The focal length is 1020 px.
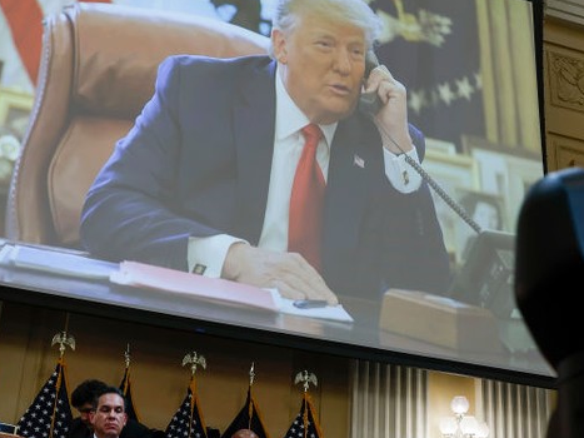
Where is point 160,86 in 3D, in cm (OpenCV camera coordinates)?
(-86, -87, 667)

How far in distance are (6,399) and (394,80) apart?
11.4 feet

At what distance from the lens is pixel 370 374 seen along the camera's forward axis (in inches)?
279

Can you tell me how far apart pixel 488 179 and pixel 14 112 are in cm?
335

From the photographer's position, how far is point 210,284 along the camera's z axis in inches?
243

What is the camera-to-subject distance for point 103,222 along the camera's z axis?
6141 mm

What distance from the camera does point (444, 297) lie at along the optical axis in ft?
22.4

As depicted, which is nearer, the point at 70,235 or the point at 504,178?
the point at 70,235

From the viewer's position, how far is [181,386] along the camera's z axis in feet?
21.8

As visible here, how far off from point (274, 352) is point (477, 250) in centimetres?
156

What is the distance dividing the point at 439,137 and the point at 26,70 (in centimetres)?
293

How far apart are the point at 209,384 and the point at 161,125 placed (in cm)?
172

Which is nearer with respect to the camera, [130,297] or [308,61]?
[130,297]

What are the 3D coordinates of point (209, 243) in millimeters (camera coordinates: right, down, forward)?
(-513, 151, 6311)

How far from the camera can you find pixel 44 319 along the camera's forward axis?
6467 mm

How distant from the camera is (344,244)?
263 inches

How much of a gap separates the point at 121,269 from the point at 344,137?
189 cm

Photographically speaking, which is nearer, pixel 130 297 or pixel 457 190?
pixel 130 297

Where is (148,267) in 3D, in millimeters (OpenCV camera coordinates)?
(-861, 288, 6071)

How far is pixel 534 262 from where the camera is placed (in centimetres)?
77

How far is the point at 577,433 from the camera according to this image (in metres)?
0.75
